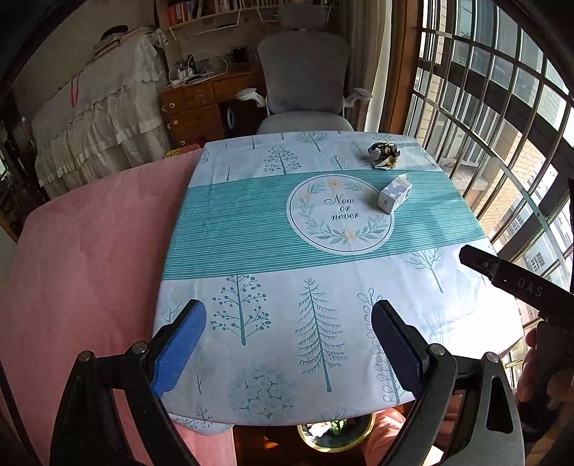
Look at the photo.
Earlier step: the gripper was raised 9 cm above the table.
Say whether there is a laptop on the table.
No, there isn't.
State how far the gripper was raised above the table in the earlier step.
9 cm
Between the crumpled wrapper seen at (385, 154) and the small carton seen at (394, 194), which is at greater depth?
crumpled wrapper
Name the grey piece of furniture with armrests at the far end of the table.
It is a grey office chair.
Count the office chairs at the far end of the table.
There is one office chair.
